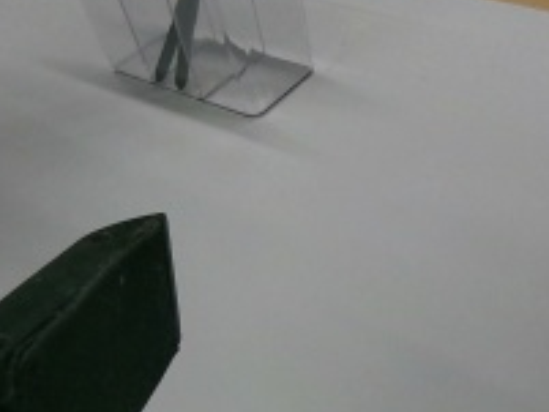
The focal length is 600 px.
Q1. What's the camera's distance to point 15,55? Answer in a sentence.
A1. In this image, the depth of point 15,55 is roughly 0.450 meters.

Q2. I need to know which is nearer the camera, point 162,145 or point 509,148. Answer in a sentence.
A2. Between point 162,145 and point 509,148, the lens is nearest to point 509,148.

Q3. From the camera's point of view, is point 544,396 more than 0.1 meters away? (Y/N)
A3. Y

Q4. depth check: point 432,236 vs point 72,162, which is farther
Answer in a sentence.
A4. Of point 432,236 and point 72,162, the more distant from the viewpoint is point 72,162.

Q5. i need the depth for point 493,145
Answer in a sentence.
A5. In camera coordinates, point 493,145 has a depth of 0.292 meters.

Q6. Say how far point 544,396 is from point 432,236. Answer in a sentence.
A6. The 3D distance between point 544,396 and point 432,236 comes to 0.086 meters.

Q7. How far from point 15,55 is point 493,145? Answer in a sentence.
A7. As the crow flies, point 493,145 to point 15,55 is 0.336 meters.

